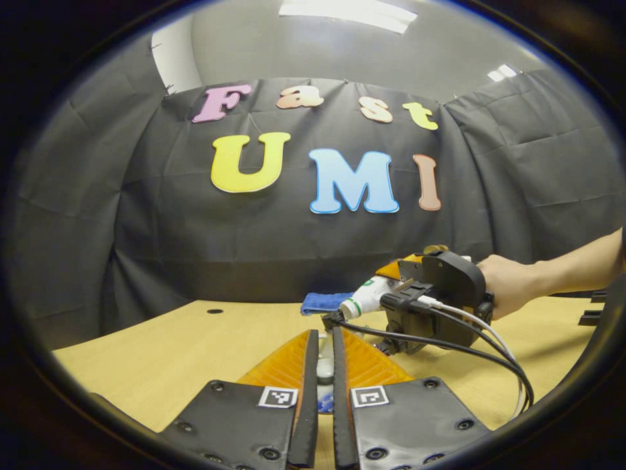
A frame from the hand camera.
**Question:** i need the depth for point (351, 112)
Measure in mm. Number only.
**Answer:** 987

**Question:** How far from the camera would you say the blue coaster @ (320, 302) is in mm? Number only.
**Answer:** 729

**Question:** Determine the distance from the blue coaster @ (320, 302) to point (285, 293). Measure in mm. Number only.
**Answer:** 181

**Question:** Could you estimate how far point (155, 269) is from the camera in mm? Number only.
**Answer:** 765

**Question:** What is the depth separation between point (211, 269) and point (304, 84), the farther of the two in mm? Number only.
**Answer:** 198

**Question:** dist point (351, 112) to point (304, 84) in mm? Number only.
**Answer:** 413

